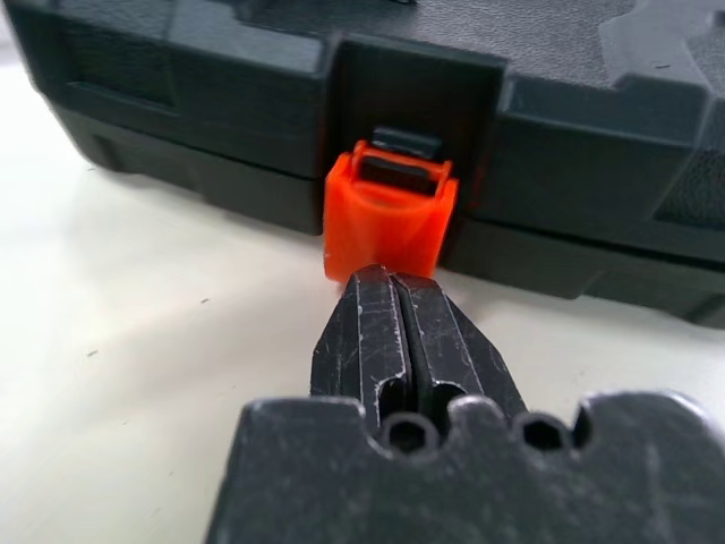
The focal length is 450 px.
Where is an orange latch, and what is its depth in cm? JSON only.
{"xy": [389, 201], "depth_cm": 9.0}
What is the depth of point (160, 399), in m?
0.097
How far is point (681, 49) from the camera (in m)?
0.093
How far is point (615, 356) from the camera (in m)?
0.111
